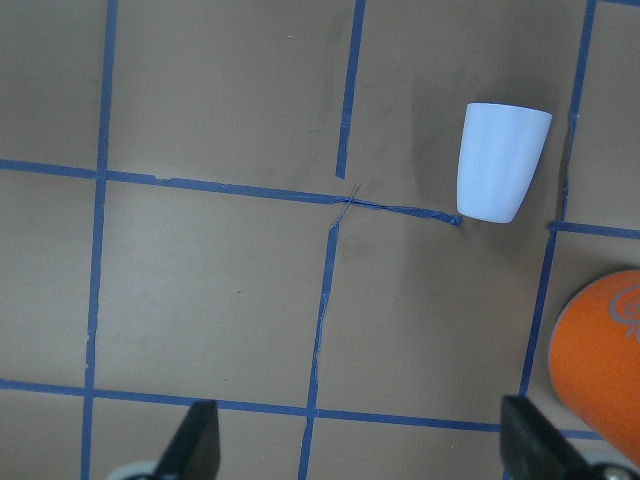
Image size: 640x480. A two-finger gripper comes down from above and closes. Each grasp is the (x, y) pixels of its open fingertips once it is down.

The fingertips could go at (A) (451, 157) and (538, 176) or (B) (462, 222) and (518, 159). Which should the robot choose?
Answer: A

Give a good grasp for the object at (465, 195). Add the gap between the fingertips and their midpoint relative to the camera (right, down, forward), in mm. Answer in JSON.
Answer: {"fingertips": [[452, 157], [538, 175]], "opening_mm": 88, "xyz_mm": [170, -73, 451]}

